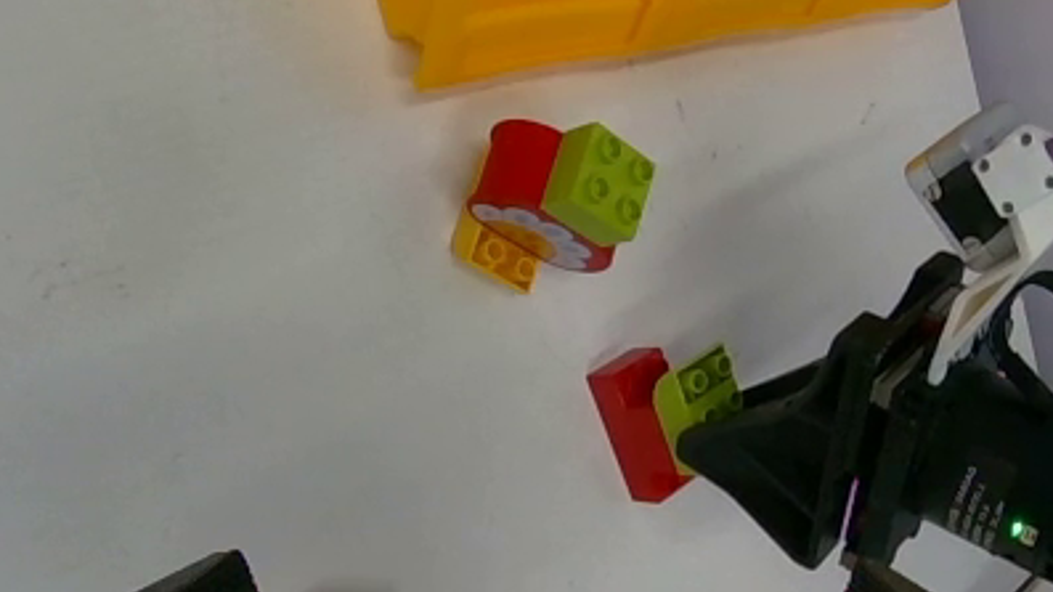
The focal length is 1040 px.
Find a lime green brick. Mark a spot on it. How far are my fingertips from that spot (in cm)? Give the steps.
Where the fingertips would meet: at (543, 573), depth ≈ 14.9 cm
Lime green brick: at (603, 179), depth ≈ 37.0 cm
Ahead = object depth - fingertip depth = 37.0 - 14.9 = 22.1 cm
Right of the fingertips ≈ 1.2 cm
Down from the fingertips ≈ -11.4 cm
Total distance = sqrt(ahead^2 + right^2 + down^2) = sqrt(22.1^2 + 1.2^2 + (-11.4)^2) = 24.9 cm
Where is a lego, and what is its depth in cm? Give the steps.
Location: (486, 250)
Edge pixels: (457, 231), (534, 282)
Apparent span = sqrt((534 - 457)^2 + (282 - 231)^2) = 92 px
True span ≈ 3.8 cm
Distance = focal length * true span / apparent span = 1040 * 3.8 / 92 = 43.0 cm
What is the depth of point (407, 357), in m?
0.407
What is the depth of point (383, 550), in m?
0.402
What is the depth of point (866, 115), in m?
0.589
